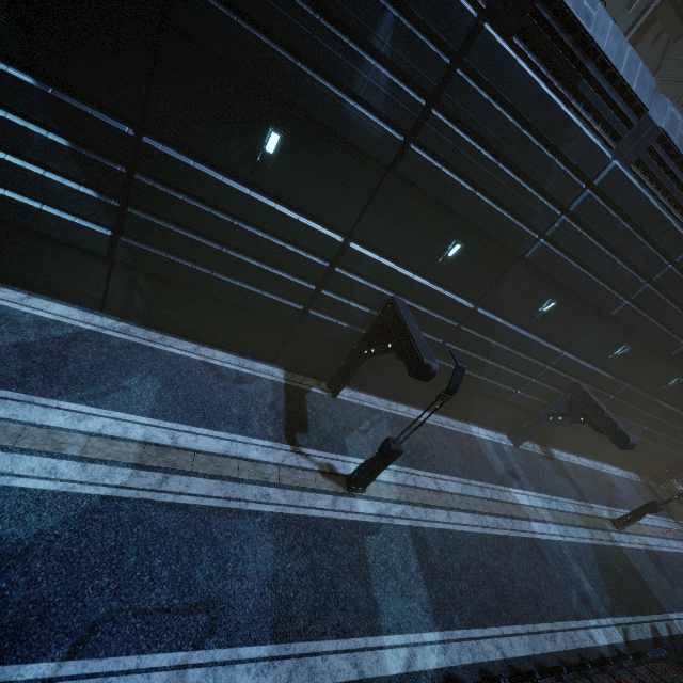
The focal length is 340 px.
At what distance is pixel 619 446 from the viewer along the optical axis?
49.8 ft

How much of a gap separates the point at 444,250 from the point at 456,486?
963 centimetres

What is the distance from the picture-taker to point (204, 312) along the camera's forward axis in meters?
11.9

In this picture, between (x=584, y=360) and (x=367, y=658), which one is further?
(x=584, y=360)

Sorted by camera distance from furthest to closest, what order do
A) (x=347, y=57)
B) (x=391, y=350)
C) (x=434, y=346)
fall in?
1. (x=434, y=346)
2. (x=391, y=350)
3. (x=347, y=57)

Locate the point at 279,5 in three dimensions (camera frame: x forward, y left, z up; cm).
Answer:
(717, 131, 705)

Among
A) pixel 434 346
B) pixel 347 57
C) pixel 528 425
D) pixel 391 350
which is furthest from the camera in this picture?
pixel 528 425

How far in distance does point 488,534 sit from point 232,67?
16.9m

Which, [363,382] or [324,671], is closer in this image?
[324,671]

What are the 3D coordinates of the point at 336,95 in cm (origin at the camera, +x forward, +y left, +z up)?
(830, 12, 598)

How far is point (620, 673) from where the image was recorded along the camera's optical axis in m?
11.1

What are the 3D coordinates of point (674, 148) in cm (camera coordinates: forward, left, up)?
(1090, -1064, 615)

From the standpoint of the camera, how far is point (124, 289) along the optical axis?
1088 centimetres

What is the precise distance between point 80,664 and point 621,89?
1809 centimetres

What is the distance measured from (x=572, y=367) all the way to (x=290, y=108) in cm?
1661

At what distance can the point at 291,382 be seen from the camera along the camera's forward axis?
44.9ft

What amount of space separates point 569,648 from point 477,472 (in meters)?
6.23

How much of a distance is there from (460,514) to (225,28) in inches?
640

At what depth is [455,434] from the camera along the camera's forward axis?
17172 millimetres

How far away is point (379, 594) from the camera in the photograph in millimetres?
9281

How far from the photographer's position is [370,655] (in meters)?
8.12

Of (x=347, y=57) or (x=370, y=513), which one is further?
(x=370, y=513)

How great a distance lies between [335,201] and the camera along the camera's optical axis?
1012cm
